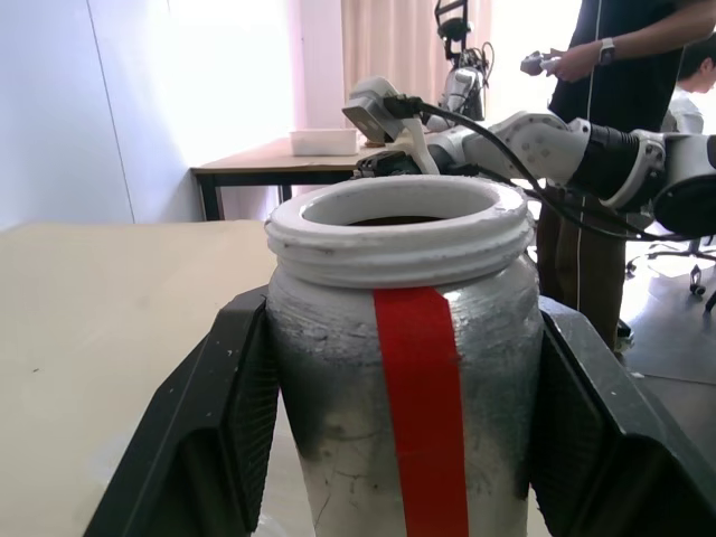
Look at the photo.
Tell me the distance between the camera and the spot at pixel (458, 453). About 6.6 centimeters.
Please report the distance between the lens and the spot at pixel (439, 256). The depth is 6.0 centimeters.
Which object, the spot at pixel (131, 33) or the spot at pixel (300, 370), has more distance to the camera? Farther: the spot at pixel (131, 33)
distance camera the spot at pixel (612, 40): It's 92.4 centimeters away.
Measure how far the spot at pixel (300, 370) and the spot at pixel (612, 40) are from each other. It's about 113.2 centimeters.
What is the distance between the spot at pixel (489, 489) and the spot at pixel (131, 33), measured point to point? I'd say 112.2 centimeters.
